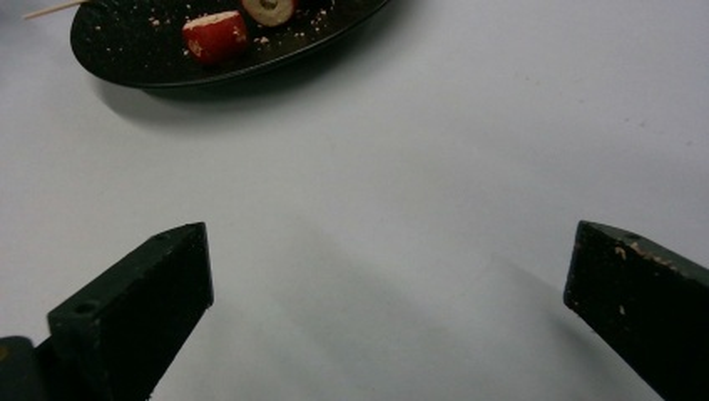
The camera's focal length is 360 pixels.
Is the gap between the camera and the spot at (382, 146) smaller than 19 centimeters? Yes
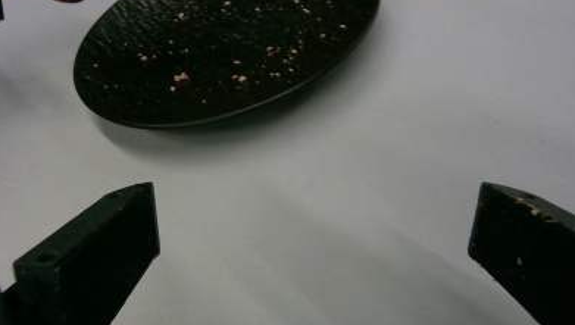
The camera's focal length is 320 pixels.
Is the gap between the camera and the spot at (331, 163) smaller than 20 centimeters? Yes
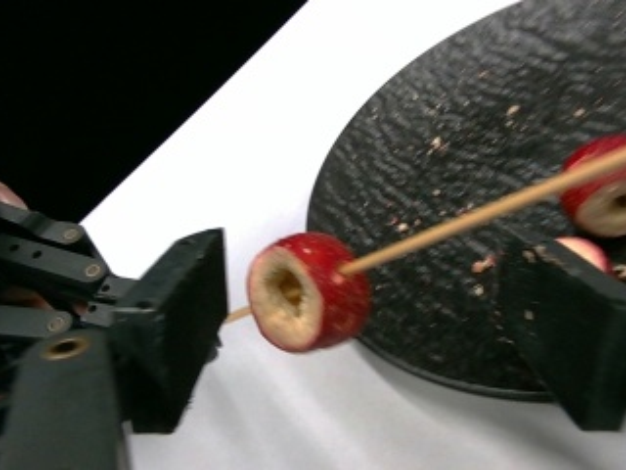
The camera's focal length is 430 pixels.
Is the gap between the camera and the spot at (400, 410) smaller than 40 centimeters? Yes
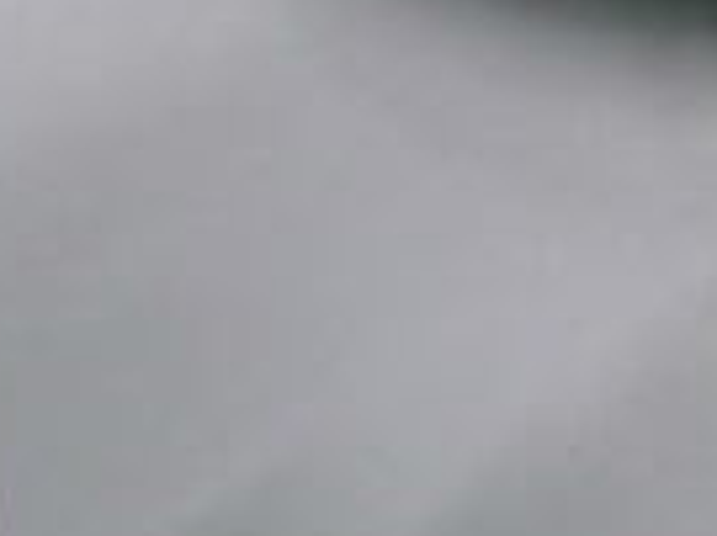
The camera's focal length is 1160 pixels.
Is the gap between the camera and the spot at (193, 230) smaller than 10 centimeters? No
